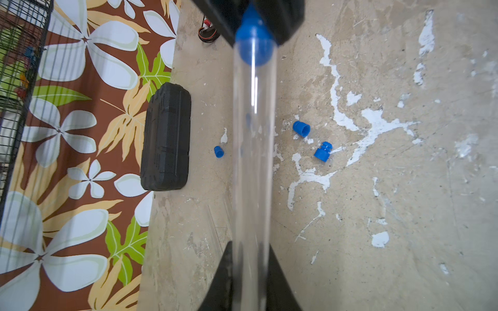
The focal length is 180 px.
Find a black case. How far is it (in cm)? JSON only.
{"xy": [166, 138], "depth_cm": 39.3}
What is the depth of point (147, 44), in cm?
56.4
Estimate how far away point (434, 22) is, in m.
0.164
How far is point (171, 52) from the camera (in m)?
0.619
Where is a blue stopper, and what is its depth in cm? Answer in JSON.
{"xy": [322, 153], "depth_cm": 20.4}
